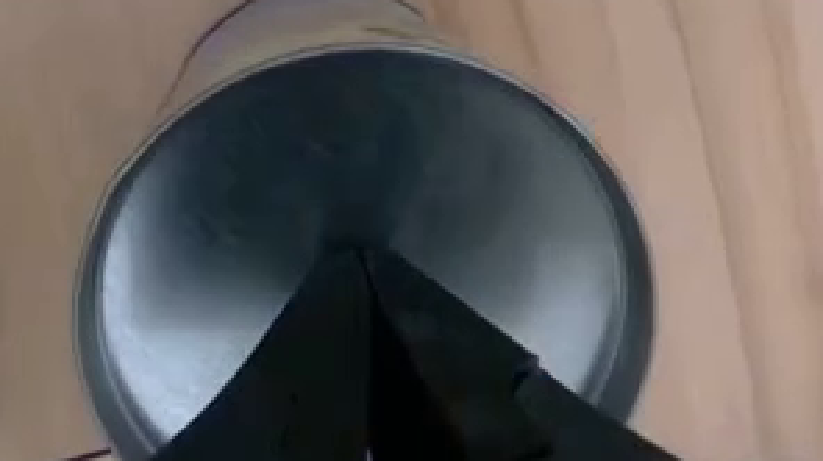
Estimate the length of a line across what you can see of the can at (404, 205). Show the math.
Physical span ≈ 6.6 cm
Edge pixels: (91, 236), (622, 185)
Span in pixels = √((622 - 91)² + (236 - 185)²) = 533 px
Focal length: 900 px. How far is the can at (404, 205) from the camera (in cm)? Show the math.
Depth = focal length × physical span / span in pixels = 900 × 6.6 / 533 = 11.1 cm
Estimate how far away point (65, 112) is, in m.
0.231
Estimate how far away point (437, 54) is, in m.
0.108
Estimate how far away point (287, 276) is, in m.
0.111
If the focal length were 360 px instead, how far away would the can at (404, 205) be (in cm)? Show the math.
Depth = focal length × physical span / span in pixels = 360 × 6.6 / 533 = 4.5 cm
